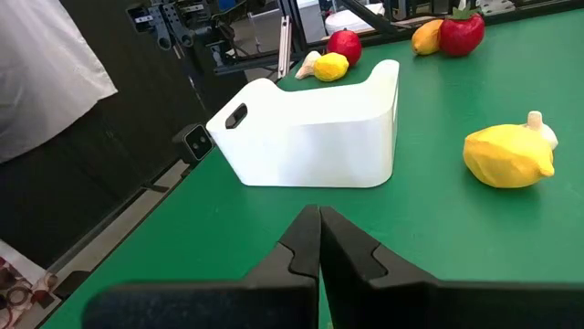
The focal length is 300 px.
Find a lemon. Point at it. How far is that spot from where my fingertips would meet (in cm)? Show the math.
Where the fingertips would meet: at (322, 216), depth ~ 10.9 cm
Lemon: at (507, 154), depth ~ 22.0 cm
Ahead = object depth - fingertip depth = 22.0 - 10.9 = 11.1 cm
Right of the fingertips ~ 15.0 cm
Down from the fingertips ~ -2.7 cm
Distance = sqrt(ahead**2 + right**2 + down**2) = sqrt(11.1**2 + 15.0**2 + (-2.7)**2) = 18.9 cm
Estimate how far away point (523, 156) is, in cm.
21.5
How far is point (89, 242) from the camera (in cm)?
189.0
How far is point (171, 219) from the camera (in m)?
0.34
